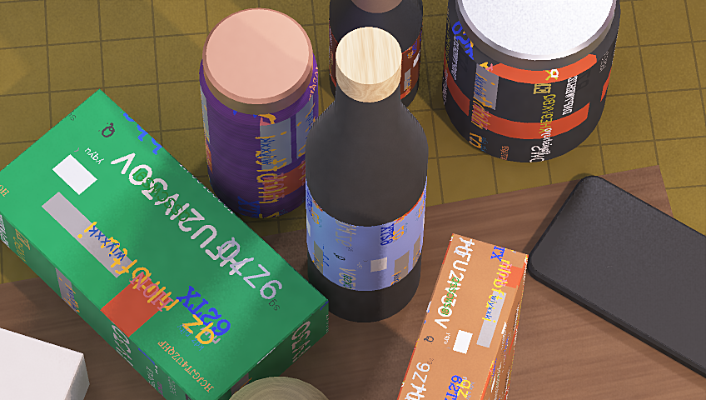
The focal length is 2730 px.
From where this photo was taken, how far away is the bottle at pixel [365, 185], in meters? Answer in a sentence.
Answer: The depth of the bottle at pixel [365, 185] is 1.31 m.
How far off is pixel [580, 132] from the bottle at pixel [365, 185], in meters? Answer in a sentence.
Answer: The distance from the bottle at pixel [365, 185] to pixel [580, 132] is 0.20 m.
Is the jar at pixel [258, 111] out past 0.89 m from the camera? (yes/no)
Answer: yes
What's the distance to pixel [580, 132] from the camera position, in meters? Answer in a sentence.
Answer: Looking through the camera, pixel [580, 132] is about 1.47 m away.
